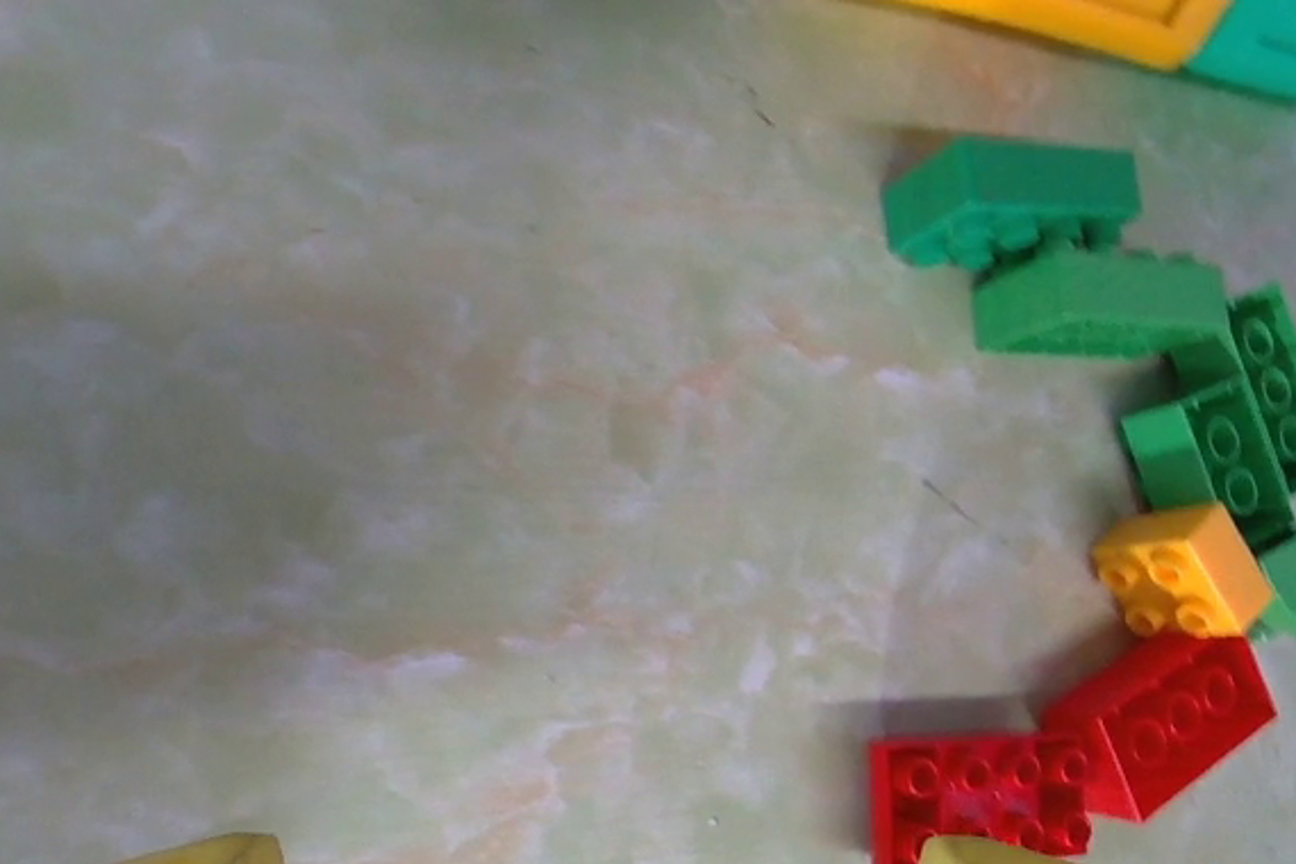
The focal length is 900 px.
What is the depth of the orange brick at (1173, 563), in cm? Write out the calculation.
Physical size ~ 3.8 cm
Edge pixels: (1145, 515), (1216, 635)
Size in pixels = sqrt((1216 - 1145)**2 + (635 - 515)**2) = 139 px
Distance = focal length * physical size / size in pixels = 900 * 3.8 / 139 = 24.6 cm
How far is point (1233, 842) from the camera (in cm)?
27.6
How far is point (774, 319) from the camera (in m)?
0.239
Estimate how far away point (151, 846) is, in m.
0.174
